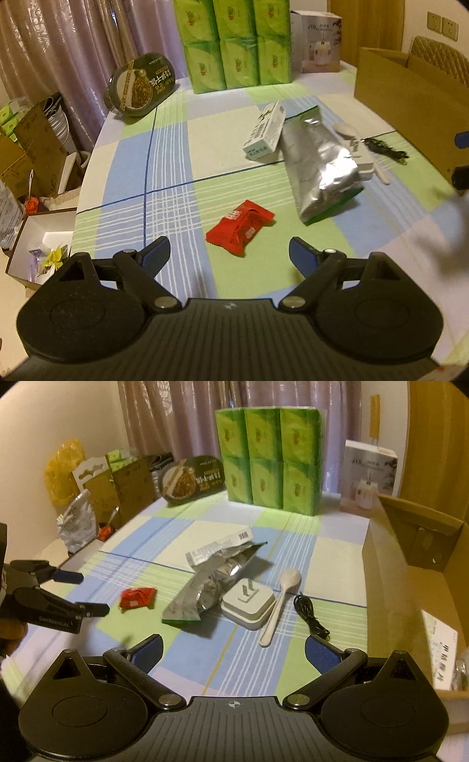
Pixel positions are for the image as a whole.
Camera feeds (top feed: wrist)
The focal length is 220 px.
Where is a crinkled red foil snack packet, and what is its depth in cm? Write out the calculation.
Pixel: (240, 230)
Edge pixels: (222, 248), (259, 205)
Span in the image = √((259 − 222)² + (248 − 205)²) = 57 px
Real span ≈ 6.1 cm
Distance from the camera = focal length × real span ÷ span in the image = 220 × 6.1 ÷ 57 = 23.5 cm
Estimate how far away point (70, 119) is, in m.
1.159
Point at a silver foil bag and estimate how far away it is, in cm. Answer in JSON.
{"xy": [319, 167], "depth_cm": 22.6}
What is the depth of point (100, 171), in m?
0.342
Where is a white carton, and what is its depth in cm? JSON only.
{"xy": [265, 132], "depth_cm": 29.8}
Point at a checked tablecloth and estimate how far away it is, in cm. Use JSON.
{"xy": [176, 164], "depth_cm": 32.7}
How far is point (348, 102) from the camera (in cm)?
41.3
